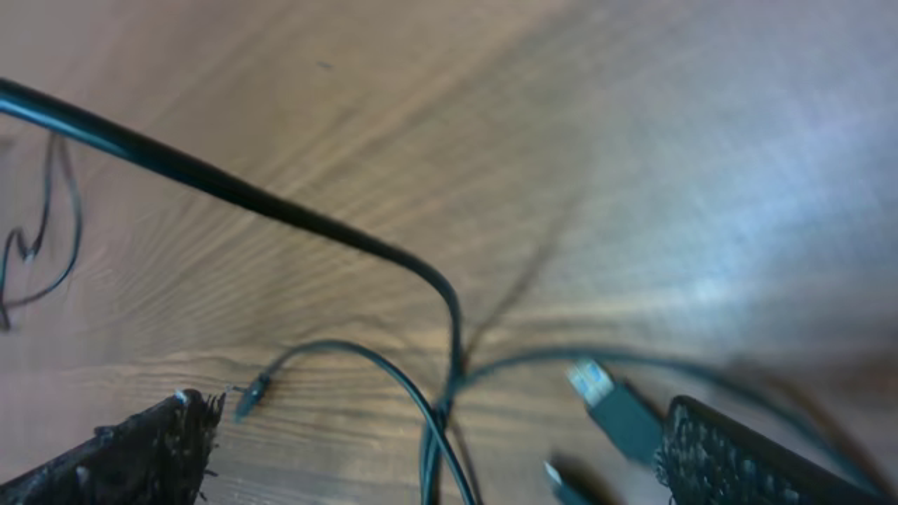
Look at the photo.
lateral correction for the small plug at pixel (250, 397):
left
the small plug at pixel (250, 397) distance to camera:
11.3 inches
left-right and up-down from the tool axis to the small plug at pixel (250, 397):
left 4.9 inches and down 5.2 inches
